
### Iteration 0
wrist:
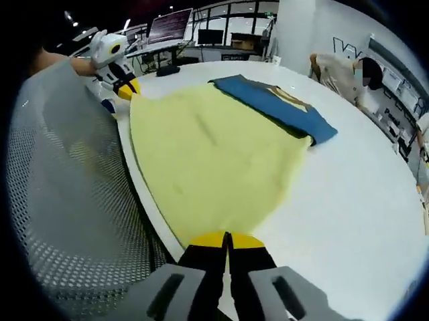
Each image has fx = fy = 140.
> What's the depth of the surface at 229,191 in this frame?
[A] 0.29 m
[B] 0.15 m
[B] 0.15 m

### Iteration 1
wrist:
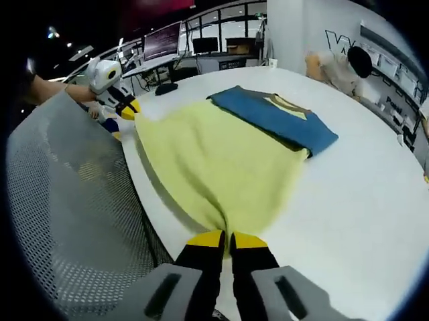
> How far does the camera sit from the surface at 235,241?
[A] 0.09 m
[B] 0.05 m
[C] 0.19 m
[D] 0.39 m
[A] 0.09 m
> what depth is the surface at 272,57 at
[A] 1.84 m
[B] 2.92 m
[A] 1.84 m
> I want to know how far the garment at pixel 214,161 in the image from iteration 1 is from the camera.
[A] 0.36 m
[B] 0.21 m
[B] 0.21 m
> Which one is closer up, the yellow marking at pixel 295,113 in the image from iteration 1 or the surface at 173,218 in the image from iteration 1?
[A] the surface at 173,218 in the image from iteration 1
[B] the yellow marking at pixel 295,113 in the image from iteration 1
[A] the surface at 173,218 in the image from iteration 1
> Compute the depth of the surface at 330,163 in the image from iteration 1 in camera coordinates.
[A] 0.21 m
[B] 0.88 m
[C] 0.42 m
[A] 0.21 m
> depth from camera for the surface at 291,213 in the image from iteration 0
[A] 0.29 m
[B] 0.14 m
[B] 0.14 m
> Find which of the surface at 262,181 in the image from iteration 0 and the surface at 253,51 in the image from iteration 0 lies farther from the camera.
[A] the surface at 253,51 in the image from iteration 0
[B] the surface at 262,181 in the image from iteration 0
[A] the surface at 253,51 in the image from iteration 0
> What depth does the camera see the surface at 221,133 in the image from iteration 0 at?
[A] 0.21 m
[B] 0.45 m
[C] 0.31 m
[A] 0.21 m
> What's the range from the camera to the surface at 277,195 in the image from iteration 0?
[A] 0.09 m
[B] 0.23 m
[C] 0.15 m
[C] 0.15 m
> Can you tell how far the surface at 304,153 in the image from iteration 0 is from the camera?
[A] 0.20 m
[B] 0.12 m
[A] 0.20 m
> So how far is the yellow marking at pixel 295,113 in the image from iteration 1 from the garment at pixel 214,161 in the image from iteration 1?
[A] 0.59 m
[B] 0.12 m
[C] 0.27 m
[C] 0.27 m
